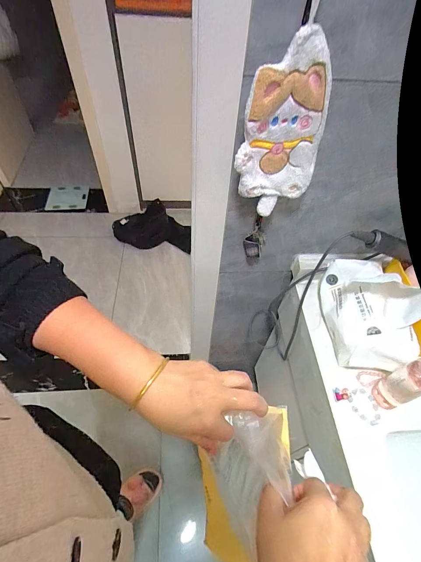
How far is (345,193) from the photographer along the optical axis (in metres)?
0.556

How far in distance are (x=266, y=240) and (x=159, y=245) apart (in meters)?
1.341

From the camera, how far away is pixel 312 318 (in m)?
0.645

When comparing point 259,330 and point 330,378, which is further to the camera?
point 259,330

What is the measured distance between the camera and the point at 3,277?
0.938 ft

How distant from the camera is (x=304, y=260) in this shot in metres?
0.686

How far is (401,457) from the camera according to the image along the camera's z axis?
2.670 ft

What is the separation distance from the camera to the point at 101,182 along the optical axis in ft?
7.270

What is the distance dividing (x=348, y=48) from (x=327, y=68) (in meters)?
0.038

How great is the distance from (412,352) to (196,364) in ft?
1.428

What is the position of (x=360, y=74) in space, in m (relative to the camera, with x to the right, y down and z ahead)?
(0.200, -0.275, 0.395)

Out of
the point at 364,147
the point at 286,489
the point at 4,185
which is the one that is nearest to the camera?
the point at 286,489

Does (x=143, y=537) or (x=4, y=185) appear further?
(x=4, y=185)

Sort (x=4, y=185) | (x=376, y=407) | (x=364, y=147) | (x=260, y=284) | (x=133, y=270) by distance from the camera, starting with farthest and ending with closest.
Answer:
(x=4, y=185), (x=133, y=270), (x=260, y=284), (x=376, y=407), (x=364, y=147)

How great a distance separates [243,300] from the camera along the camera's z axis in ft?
2.670

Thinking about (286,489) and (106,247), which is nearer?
(286,489)

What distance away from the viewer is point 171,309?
160.2cm

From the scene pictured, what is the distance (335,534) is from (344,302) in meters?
0.422

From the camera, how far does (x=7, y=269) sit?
0.286 m

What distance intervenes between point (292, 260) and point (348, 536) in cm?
52.9

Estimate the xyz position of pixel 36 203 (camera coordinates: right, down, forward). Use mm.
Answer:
(-1305, -584, 2230)

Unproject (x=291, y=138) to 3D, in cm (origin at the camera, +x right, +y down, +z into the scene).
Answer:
(11.9, -20.8, 43.5)

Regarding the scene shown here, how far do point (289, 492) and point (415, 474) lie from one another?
0.751 m
